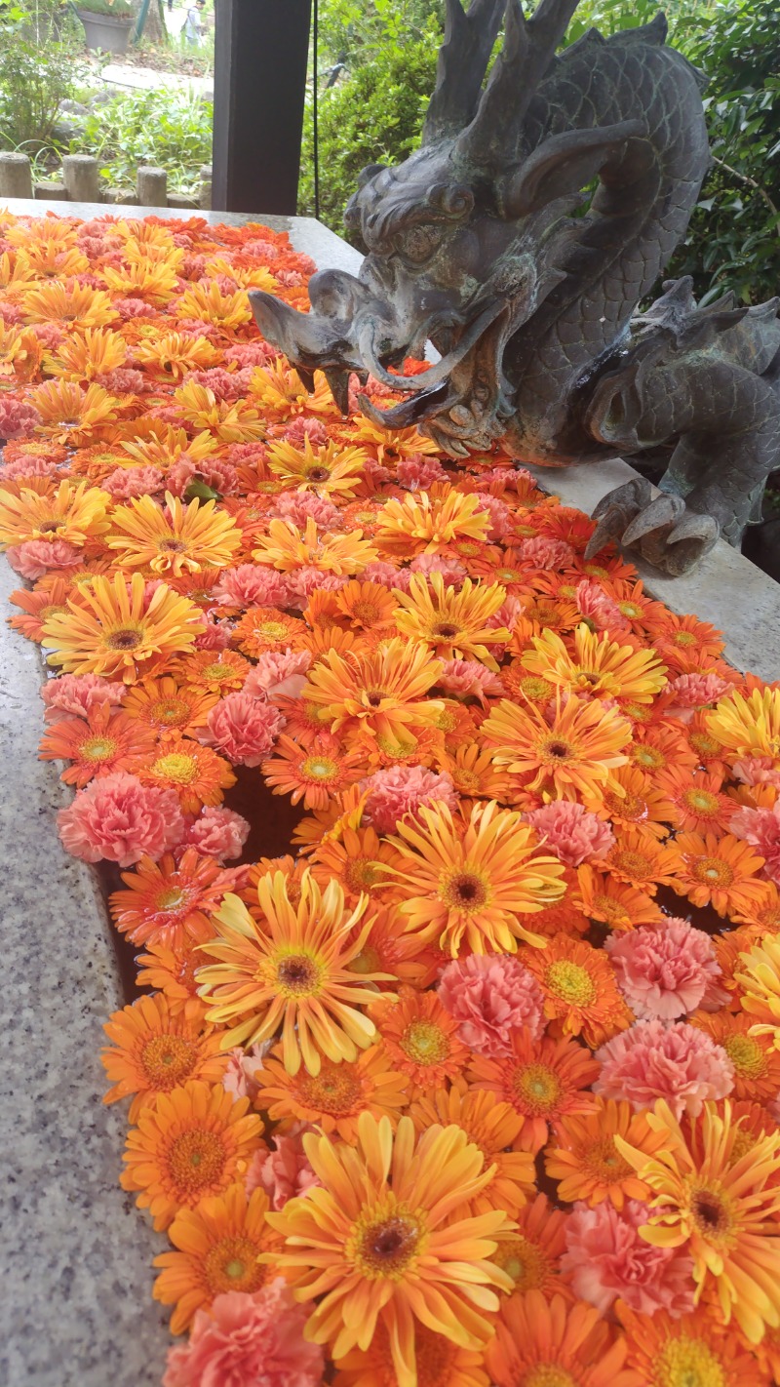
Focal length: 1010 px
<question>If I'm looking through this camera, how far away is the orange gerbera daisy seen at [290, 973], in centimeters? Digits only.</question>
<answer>47.8</answer>
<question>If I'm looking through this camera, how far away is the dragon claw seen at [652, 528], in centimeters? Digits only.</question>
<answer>82.2</answer>
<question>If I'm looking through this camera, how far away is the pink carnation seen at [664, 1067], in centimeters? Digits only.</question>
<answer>45.9</answer>
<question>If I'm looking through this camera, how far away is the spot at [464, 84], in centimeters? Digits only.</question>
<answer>68.2</answer>
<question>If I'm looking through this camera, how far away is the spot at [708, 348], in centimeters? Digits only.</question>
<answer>84.1</answer>
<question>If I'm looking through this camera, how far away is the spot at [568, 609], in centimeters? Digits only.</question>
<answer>78.3</answer>
